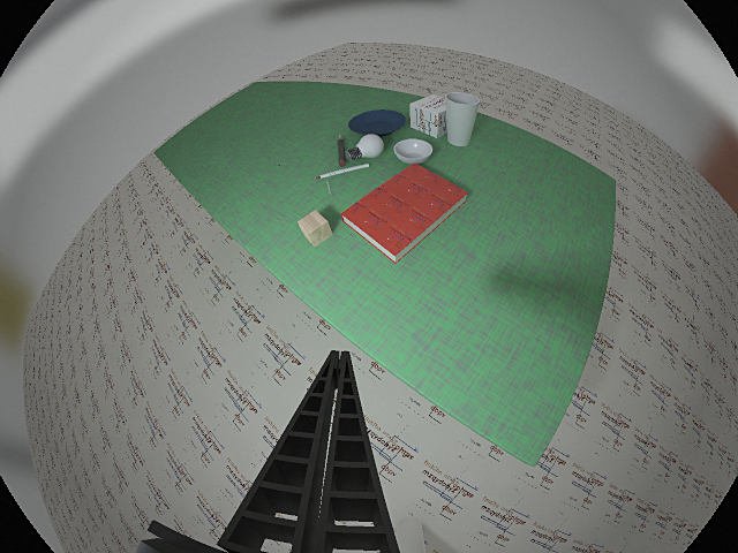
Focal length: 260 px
### Give me the range from the camera to the bowl at (413, 151). Give it in centimeters. Digits only.
51.4

### From the block at (315, 227), how far is the book at (404, 211)? Give it in centimeters. Digits only.
14.3

### Order the plate at (377, 122) and pixel (550, 213) by distance to the camera: which is closest?
pixel (550, 213)

### Ranking the bulb at (366, 148) and the book at (404, 211) by distance from the camera, which comes out farther?
bulb

### Does the camera see the pencil at (343, 171) at a greater distance than the block at (315, 227)? Answer yes or no.
yes

### Looking at this photo, is the cup at (460, 116) farther from the camera than pixel (210, 324)? Answer yes or no.
no

